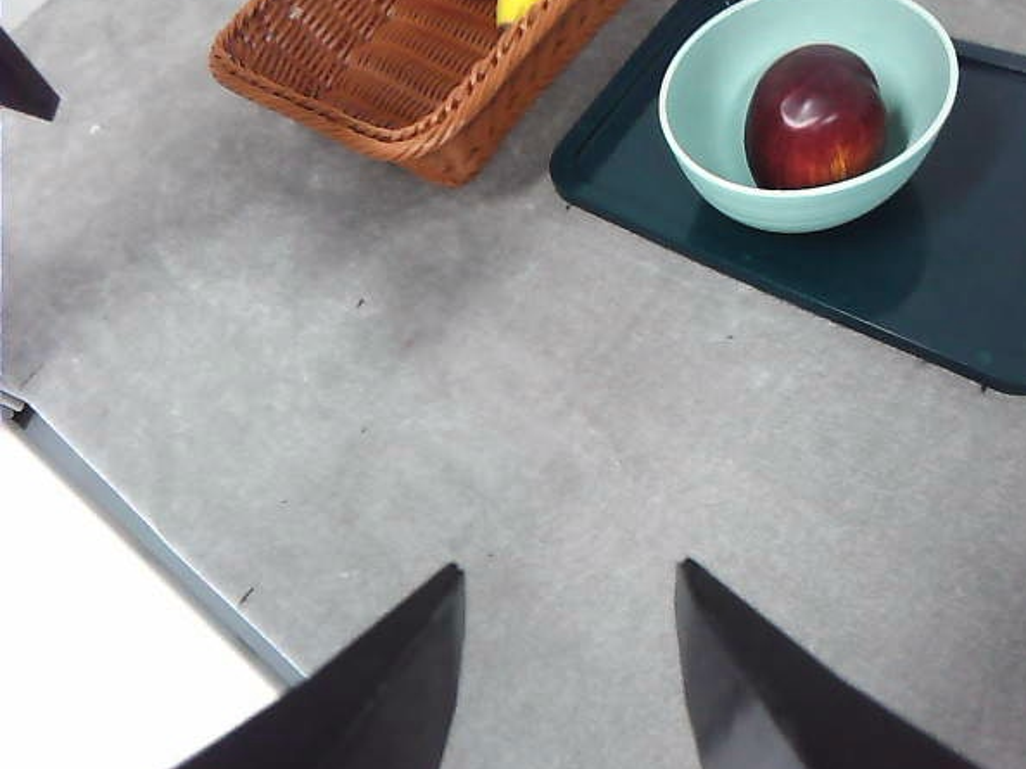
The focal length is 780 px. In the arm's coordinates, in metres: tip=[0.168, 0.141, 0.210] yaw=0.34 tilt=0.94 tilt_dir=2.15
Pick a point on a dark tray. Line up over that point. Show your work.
Dark tray: at (1019, 246)
Spot straight below the gripper: (726, 739)
Gap right in the image ≈ 0.142 m
Gap up in the image ≈ 0.187 m
Image right, in the arm's axes = (cos(yaw), sin(yaw)) = (cos(0.34), sin(0.34)) = (0.943, 0.333)
Image up, in the arm's axes = (-sin(yaw), cos(yaw)) = (-0.333, 0.943)
Move = gap right · image right + gap up · image up = 0.142 · (0.943, 0.333) + 0.187 · (-0.333, 0.943) = (0.072, 0.224) m
Target = tip + move = (0.168, 0.141) + (0.072, 0.224) = (0.240, 0.365) m
Length of the move = √(0.072² + 0.224²) = 0.235 m
Already lined up (within 0.02 m)? 0.235 ≥ 0.02, so no
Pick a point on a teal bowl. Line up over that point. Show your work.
Teal bowl: at (717, 95)
Spot straight below the gripper: (726, 739)
Gap right in the image ≈ 0.028 m
Gap up in the image ≈ 0.275 m
Image right, in the arm's axes = (cos(yaw), sin(yaw)) = (cos(0.34), sin(0.34)) = (0.943, 0.333)
Image up, in the arm's axes = (-sin(yaw), cos(yaw)) = (-0.333, 0.943)
Move = gap right · image right + gap up · image up = 0.028 · (0.943, 0.333) + 0.275 · (-0.333, 0.943) = (-0.065, 0.269) m
Target = tip + move = (0.168, 0.141) + (-0.065, 0.269) = (0.103, 0.410) m
Length of the move = √((-0.065)² + 0.269²) = 0.277 m
Already lined up (within 0.02 m)? 0.277 ≥ 0.02, so no
